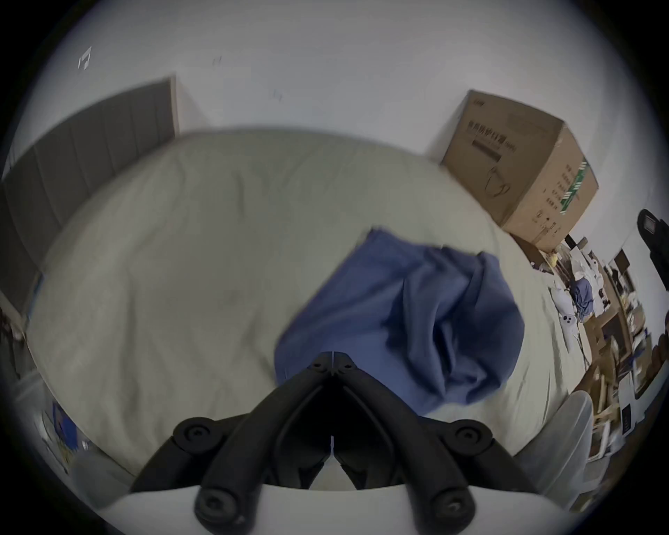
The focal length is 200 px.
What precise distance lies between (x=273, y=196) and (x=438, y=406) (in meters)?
0.422

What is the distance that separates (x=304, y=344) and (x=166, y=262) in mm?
232

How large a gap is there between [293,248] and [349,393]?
0.761 feet

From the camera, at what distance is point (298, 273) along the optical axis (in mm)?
255

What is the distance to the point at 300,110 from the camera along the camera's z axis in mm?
745

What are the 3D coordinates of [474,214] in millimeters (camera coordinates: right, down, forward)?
(453, -175, 528)

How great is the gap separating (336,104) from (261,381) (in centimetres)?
105.3

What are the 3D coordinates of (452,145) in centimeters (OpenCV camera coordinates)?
(63.8, -67.1, 82.0)

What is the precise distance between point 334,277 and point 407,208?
28.4cm

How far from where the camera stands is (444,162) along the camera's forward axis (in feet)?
2.953

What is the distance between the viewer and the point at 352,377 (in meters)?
0.080

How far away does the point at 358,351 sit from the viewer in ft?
0.631

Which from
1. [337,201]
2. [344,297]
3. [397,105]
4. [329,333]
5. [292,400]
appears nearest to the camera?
[292,400]

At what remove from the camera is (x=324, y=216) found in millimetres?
340

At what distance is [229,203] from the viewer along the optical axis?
12.60 inches

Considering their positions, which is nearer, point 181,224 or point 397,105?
point 181,224

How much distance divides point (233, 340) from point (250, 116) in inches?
41.29

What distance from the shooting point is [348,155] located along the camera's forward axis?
597 millimetres

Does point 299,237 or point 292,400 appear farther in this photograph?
point 299,237

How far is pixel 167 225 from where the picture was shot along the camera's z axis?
10.26 inches

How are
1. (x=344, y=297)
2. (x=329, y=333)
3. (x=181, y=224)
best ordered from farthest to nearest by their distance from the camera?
(x=181, y=224)
(x=344, y=297)
(x=329, y=333)

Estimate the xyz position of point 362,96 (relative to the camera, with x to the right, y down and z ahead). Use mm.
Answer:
(129, -807, 694)

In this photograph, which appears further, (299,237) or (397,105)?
(397,105)
